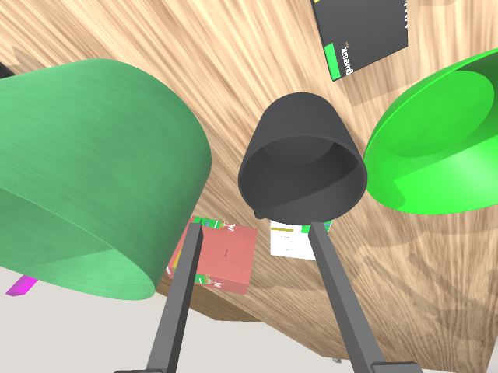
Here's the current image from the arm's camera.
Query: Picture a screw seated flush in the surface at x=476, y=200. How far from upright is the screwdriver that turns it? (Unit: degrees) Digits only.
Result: 71
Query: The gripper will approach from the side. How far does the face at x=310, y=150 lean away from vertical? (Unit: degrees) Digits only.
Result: 90
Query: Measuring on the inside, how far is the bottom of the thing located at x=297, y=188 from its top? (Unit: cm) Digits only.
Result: 9
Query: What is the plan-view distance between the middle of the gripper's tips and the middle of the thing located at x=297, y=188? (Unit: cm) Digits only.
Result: 3
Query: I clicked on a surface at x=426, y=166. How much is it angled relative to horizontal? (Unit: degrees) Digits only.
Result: 60
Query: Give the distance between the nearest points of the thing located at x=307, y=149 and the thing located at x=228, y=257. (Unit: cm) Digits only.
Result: 12
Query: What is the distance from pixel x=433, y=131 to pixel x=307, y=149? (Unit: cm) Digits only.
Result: 12
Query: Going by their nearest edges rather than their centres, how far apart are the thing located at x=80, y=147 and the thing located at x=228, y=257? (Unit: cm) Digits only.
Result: 5
